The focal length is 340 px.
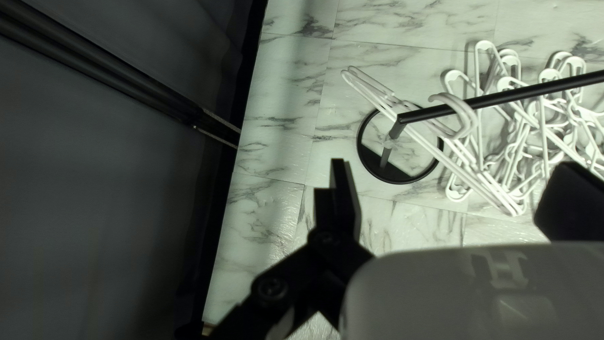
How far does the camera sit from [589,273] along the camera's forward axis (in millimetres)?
77

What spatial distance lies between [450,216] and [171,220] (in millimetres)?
559

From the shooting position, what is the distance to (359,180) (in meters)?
0.675

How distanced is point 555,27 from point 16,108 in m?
0.858

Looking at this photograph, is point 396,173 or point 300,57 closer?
point 396,173

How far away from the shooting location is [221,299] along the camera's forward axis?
69.9 cm

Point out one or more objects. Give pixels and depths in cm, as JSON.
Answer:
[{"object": "bar", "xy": [535, 92], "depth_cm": 31.6}]

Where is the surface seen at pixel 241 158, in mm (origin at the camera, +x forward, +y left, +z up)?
(726, 131, 41)

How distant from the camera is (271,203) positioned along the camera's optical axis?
703mm

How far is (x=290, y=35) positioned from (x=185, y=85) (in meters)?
0.244

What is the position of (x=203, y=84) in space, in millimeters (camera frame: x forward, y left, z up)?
(761, 220, 206)

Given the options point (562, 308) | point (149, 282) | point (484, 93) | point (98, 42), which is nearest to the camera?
point (562, 308)

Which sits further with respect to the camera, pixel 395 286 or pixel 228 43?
pixel 228 43

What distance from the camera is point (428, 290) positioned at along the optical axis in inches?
2.89

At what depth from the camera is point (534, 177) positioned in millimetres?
608

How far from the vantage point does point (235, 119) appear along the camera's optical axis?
87.6 centimetres

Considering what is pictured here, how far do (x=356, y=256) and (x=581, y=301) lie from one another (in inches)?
2.00

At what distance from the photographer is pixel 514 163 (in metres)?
0.609
